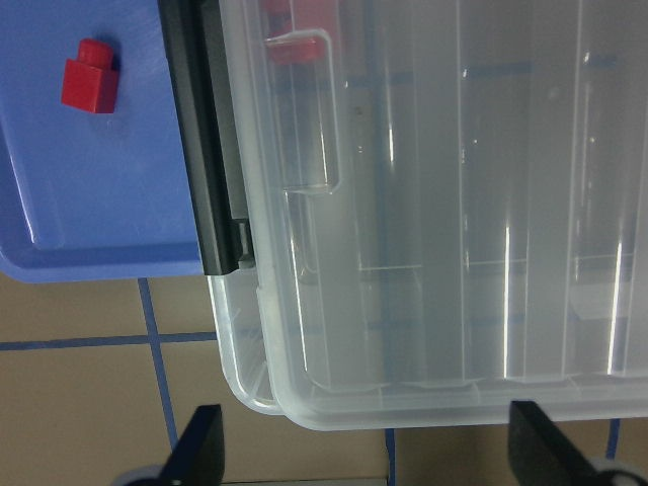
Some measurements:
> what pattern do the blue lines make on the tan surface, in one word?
grid
> What depth would a depth sensor at the camera report for point <246, 65>? Round it.
approximately 23 centimeters
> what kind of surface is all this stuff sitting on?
it's sitting on a tan surface marked with blue lines.
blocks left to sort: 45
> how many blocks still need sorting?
45 blocks
> Determine whether the red block at <89, 84> is positioned farther from the camera than point <204, 191>. Reply YES or NO.
YES
> How far is point <132, 171> away from the red block at <89, 84>? Round it.
approximately 8 centimeters
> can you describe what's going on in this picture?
a clear plastic container with a ridged lid fills most of the right side, and something red shows through it near the top. on the left is a blue tray with a small red block in it, next to a long black edge. dark gripper fingers poke in at the bottom.
> Point <207, 238> and point <177, 261>: which one is nearer to the camera?
point <207, 238>
